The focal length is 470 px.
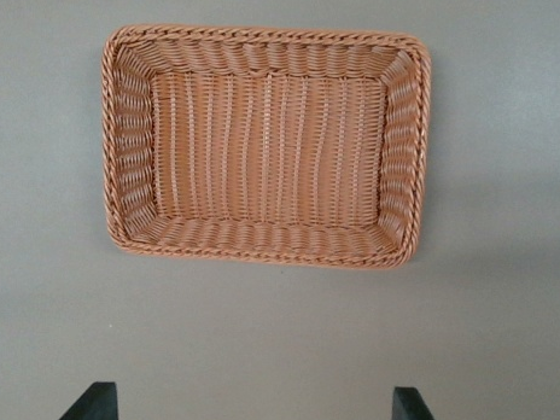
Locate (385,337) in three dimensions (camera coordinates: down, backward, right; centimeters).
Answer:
(15.9, -57.2, 13.1)

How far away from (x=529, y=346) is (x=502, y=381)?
5.5 cm

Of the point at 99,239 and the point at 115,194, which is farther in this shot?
the point at 99,239

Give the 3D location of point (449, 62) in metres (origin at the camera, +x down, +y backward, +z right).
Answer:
(-0.166, -0.532, 0.191)

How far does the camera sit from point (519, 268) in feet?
1.803

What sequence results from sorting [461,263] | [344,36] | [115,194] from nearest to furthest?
[344,36], [115,194], [461,263]

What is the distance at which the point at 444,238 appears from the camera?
0.553m

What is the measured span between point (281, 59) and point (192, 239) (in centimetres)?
22.4

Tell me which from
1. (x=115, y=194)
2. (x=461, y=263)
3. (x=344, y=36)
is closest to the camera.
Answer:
(x=344, y=36)

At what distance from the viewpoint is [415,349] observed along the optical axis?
0.570 m

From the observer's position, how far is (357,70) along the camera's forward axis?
1.728 feet

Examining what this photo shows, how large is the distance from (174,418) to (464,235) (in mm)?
439

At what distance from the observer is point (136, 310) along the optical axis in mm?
594

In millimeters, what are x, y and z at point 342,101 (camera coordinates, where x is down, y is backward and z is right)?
(-123, -543, 71)

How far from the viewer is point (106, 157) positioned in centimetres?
51.5

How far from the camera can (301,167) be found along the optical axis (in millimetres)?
556

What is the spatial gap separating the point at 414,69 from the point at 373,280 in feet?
0.804

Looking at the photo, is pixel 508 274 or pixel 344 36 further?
pixel 508 274

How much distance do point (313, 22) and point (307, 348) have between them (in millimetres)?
389

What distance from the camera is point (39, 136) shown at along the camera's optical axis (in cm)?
57.9

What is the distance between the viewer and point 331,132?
54.8cm

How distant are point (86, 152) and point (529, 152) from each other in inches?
20.66

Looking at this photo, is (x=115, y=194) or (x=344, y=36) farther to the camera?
(x=115, y=194)
